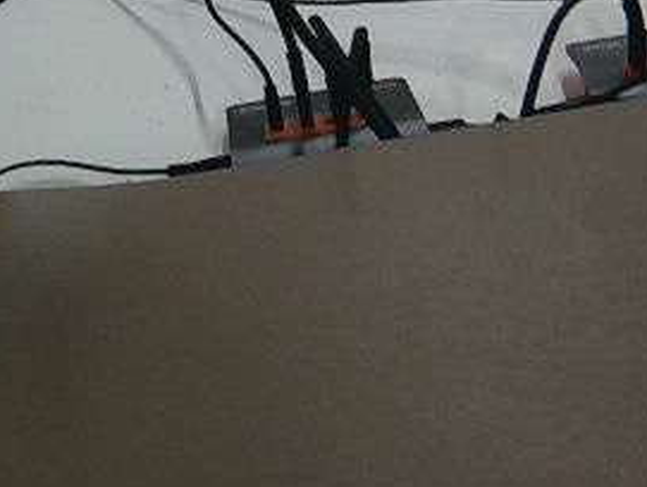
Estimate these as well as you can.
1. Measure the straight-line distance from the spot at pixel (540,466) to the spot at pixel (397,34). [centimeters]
31.5
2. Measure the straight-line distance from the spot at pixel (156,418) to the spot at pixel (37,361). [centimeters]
5.0
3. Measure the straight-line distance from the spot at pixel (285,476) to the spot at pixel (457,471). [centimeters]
5.3
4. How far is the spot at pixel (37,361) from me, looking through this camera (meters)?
0.383
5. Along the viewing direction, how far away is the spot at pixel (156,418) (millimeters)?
369
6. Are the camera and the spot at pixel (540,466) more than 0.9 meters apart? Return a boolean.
False
